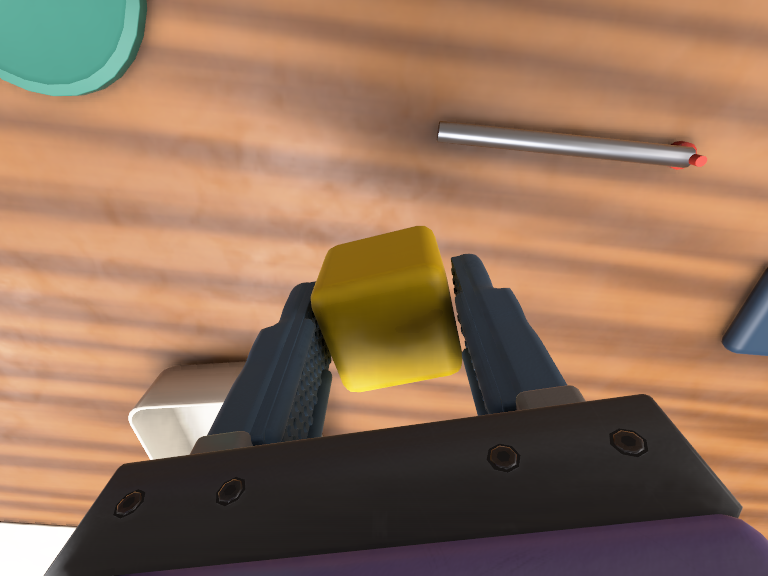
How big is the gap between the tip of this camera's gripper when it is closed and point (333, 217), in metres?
0.127

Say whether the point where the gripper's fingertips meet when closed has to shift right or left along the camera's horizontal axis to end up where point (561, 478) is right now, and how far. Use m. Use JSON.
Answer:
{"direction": "right", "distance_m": 0.022}

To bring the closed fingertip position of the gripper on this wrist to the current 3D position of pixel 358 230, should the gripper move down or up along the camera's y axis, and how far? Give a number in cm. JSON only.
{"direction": "up", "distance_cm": 4.5}

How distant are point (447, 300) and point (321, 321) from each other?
42 mm

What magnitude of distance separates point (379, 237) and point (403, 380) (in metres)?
0.056

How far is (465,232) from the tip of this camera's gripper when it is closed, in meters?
0.133

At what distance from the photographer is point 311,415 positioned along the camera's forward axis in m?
0.117

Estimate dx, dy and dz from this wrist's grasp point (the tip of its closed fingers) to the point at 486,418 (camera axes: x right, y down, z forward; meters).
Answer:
(0.015, 0.017, -0.090)

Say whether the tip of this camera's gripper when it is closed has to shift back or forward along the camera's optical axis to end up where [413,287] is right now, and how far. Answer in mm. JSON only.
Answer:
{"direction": "back", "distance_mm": 34}

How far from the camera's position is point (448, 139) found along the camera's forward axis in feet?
0.744

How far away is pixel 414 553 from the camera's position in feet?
0.156

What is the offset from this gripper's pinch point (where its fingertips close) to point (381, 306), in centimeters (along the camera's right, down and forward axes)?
(-0.3, 0.1, -3.1)

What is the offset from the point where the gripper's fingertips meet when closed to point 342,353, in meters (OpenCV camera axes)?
(-0.016, 0.018, -0.022)

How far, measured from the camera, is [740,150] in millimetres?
238

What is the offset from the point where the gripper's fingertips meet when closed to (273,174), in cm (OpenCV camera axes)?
(-7.4, -7.8, 9.6)

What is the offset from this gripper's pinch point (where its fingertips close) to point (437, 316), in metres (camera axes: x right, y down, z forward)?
(0.015, 0.005, -0.030)

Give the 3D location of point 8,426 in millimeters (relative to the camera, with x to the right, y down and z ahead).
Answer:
(-360, 133, 367)

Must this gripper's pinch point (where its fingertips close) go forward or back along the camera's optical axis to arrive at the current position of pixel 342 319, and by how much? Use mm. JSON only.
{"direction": "back", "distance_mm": 29}

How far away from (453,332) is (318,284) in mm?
48

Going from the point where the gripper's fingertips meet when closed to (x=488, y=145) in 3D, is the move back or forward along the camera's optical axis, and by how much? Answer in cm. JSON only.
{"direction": "forward", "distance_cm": 7.5}
